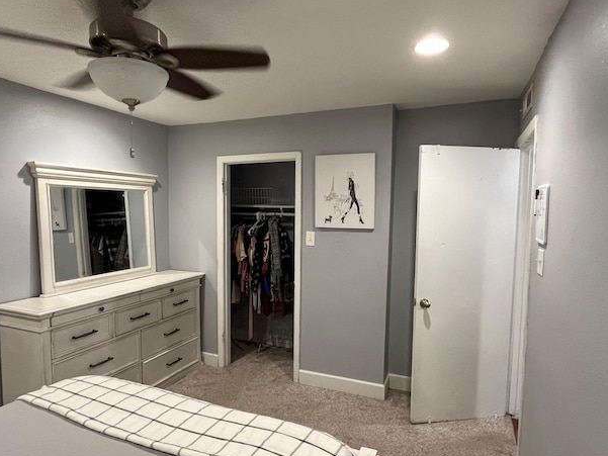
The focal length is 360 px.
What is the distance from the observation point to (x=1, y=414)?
4.68 ft

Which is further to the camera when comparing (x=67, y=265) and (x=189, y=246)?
(x=189, y=246)

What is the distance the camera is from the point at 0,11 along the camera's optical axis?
1505 mm

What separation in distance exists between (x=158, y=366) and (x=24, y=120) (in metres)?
2.04

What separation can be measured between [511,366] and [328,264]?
4.87 ft

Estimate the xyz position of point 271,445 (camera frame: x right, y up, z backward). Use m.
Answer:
(-0.11, -0.74, -1.22)

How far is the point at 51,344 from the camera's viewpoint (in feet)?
7.10

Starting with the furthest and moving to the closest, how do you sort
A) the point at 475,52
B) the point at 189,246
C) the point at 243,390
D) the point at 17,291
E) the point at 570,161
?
1. the point at 189,246
2. the point at 243,390
3. the point at 17,291
4. the point at 475,52
5. the point at 570,161

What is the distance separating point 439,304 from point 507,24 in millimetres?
1667

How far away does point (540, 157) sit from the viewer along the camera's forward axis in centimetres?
176

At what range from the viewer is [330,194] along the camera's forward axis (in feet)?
9.64

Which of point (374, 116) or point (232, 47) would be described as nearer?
point (232, 47)

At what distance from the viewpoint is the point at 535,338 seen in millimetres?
1691

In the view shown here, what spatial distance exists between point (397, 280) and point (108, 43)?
2.50m

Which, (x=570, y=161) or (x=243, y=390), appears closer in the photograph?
(x=570, y=161)

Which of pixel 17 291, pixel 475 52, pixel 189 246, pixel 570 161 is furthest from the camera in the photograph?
pixel 189 246

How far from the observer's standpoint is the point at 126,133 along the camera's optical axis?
314cm

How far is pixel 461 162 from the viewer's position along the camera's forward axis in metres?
2.43

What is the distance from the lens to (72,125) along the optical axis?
269cm

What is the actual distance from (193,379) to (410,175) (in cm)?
256

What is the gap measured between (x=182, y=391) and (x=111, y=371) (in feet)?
2.13

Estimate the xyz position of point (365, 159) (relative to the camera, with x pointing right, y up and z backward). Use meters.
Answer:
(0.48, 0.53, -2.81)

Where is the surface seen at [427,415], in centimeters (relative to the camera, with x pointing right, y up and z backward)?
(87, -132, -254)
